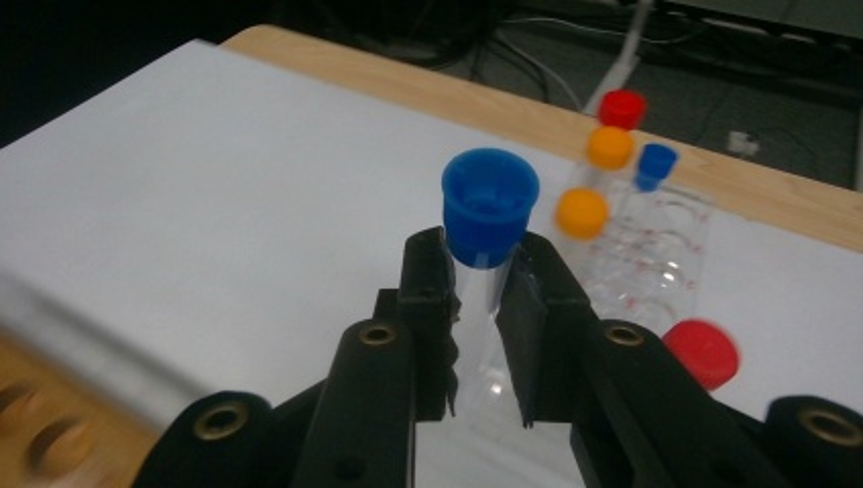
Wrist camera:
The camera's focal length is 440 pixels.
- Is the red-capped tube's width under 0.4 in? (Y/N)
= N
